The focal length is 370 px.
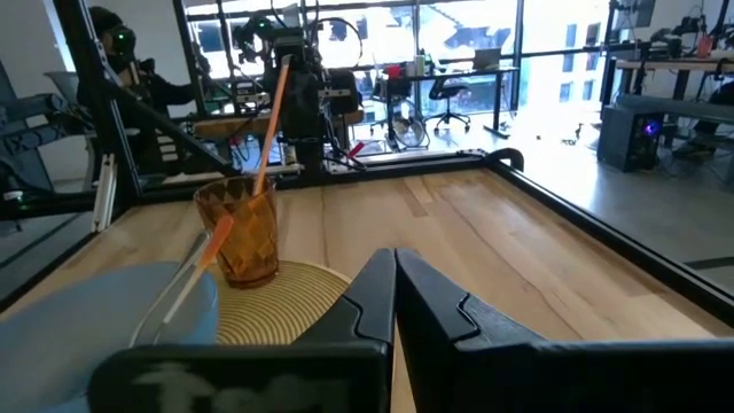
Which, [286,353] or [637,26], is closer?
[286,353]

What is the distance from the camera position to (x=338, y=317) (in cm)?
6.6

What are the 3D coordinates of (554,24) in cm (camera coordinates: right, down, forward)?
(217.0, -205.1, 424.1)

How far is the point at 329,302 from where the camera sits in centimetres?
39.5

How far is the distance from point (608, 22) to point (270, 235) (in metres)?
4.247

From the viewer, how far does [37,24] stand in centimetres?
315.5

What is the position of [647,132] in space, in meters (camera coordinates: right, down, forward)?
(2.216, -0.559, 2.902)

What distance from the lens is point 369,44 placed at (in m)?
4.123

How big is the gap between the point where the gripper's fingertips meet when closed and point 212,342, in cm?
26.1

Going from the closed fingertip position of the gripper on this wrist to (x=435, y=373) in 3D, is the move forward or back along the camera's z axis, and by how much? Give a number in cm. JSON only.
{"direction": "back", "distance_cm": 3.8}

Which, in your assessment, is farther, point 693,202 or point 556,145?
point 556,145

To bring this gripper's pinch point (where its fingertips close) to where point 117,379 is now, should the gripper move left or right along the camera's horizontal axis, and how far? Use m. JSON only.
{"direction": "left", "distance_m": 0.033}

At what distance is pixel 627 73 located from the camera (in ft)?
10.986

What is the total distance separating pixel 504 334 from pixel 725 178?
371.3 cm

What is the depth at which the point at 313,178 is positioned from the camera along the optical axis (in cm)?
75.6

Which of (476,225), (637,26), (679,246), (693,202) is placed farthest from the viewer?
(637,26)

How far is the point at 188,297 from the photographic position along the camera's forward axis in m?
0.349

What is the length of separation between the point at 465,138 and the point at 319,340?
14.311ft

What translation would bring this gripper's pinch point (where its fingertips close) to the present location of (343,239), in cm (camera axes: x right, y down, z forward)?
(-4.1, 3.2, 42.3)

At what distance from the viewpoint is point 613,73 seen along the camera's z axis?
3.614 meters

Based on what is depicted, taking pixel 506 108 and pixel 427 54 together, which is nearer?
pixel 427 54

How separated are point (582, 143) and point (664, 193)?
129.9 cm

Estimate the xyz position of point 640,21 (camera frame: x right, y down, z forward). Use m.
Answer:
(2.469, -1.635, 3.311)

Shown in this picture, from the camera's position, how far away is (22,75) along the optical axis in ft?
10.537

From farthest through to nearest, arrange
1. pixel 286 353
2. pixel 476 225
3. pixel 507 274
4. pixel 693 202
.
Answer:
pixel 693 202
pixel 476 225
pixel 507 274
pixel 286 353

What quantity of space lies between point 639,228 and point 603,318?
7.371 ft

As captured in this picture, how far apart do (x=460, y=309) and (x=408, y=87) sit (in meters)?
4.344
